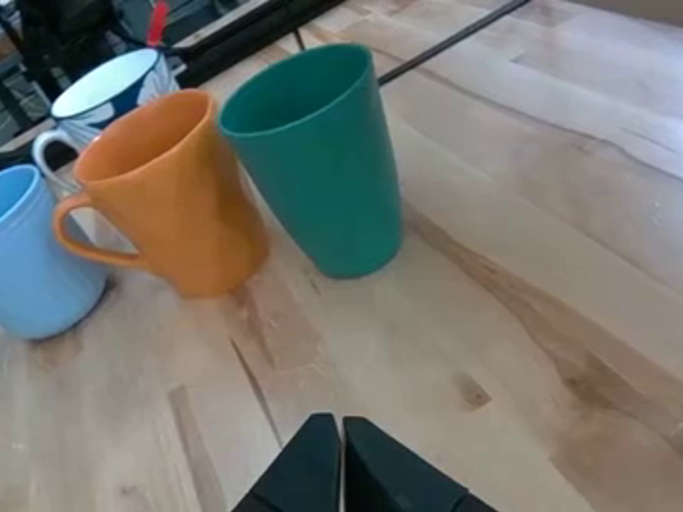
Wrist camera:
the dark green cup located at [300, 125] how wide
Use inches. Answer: Close to 2.7 inches.
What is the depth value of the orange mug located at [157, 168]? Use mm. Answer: That's 311 millimetres.
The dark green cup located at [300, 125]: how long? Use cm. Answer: Somewhere around 11.7 centimetres.
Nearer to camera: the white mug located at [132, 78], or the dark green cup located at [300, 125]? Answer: I'd say the dark green cup.
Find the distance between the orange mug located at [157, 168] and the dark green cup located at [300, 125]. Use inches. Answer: It comes to 3.4 inches.
